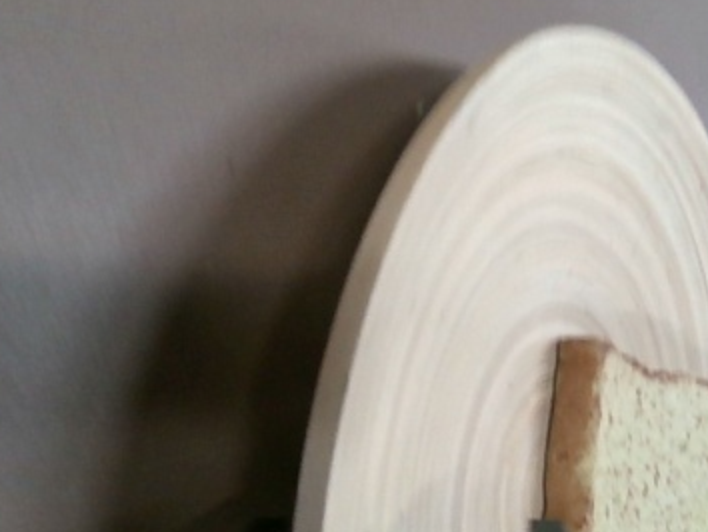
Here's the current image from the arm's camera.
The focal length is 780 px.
viewer distance to point (87, 357) (inches): 6.0
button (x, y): Can't see any button.
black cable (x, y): Black cable not visible.
can see the bread: Yep.
